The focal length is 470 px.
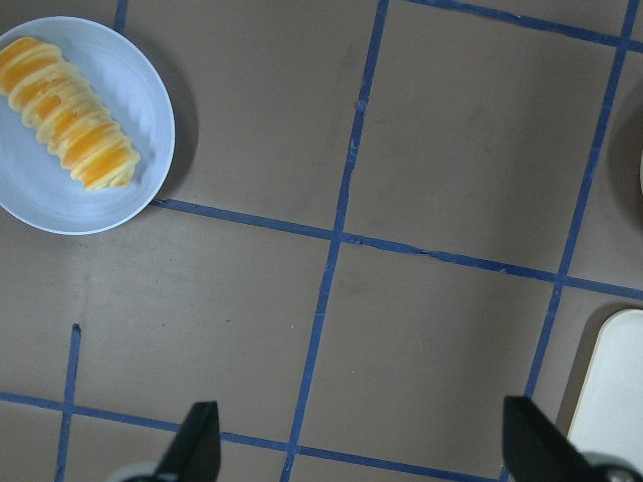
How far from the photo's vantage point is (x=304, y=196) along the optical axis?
47.3cm

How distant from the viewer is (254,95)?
458 mm

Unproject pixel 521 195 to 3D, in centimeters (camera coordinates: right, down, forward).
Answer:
(20.1, -4.6, 47.4)

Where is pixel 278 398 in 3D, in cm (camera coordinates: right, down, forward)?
(-4.8, 17.0, 50.6)

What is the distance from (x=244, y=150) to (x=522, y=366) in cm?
37.1

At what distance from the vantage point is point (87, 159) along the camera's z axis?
1.379ft

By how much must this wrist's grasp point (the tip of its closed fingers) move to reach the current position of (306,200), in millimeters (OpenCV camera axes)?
(-29, -99, 314)

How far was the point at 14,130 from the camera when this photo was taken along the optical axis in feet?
1.510

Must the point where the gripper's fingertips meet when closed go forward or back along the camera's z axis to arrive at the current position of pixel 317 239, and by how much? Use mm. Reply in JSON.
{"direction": "forward", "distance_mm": 320}

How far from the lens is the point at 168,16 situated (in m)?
0.448

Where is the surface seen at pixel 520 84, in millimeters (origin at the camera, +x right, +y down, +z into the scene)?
(193, -153, 458)

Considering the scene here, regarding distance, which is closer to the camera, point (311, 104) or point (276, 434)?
point (311, 104)

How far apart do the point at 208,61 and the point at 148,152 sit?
106mm

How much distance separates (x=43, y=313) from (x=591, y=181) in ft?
1.911

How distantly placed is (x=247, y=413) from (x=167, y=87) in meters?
0.349

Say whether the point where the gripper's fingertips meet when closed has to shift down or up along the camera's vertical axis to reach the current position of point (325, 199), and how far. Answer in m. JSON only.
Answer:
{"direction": "up", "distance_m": 0.100}

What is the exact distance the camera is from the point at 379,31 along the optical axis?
449 mm

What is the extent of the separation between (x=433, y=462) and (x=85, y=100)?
1.685 ft

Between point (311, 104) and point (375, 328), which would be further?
point (375, 328)

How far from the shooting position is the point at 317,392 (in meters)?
0.505

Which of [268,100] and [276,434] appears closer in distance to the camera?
[268,100]

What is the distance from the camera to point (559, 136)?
1.527 feet

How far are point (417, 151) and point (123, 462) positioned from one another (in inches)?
18.25

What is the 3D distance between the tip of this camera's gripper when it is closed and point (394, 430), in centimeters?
38.9

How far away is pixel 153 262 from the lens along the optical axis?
48.4 cm
